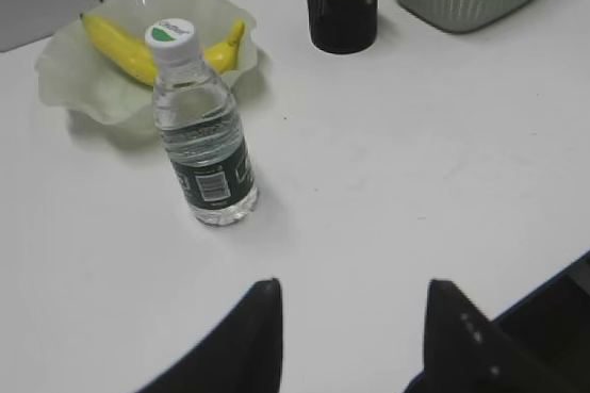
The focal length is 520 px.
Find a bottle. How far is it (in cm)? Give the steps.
Pixel: (197, 120)
Endpoints: (159, 132), (236, 110)
Size in the image = √((236 - 159)² + (132 - 110)²) = 80 px
True size ≈ 5.4 cm
Distance from the camera = focal length × true size / size in the image = 520 × 5.4 / 80 = 35.1 cm
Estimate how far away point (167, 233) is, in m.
0.433
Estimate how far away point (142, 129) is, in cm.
49.5
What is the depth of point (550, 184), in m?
0.452
